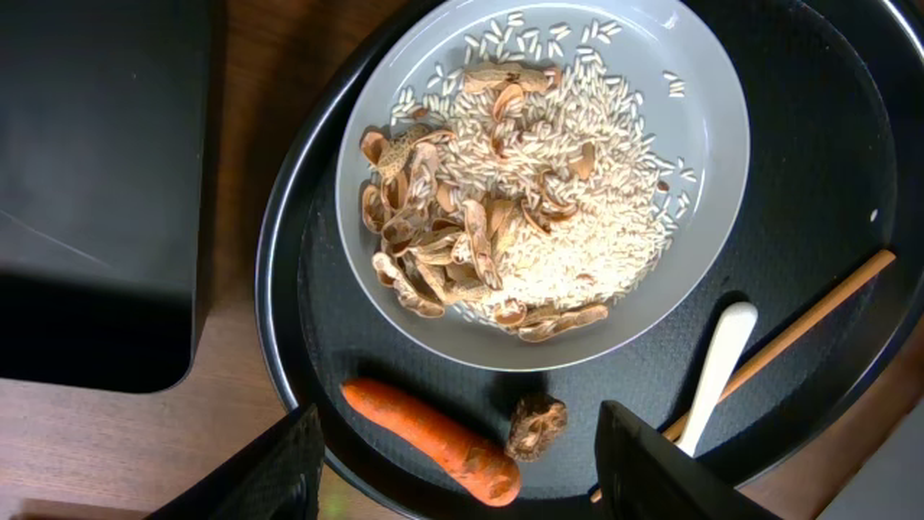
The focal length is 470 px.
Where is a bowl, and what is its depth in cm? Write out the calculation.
Location: (666, 45)
Opposite edges: (335, 185), (744, 185)
Span in pixels = 744 − 335 = 409 px
Actual span ≈ 18.5 cm
Distance = focal length × actual span / span in pixels = 470 × 18.5 / 409 = 21.3 cm
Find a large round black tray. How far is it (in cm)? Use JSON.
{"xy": [826, 55], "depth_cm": 21.4}
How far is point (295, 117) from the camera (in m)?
0.205
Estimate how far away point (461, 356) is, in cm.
24.6
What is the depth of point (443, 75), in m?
0.196
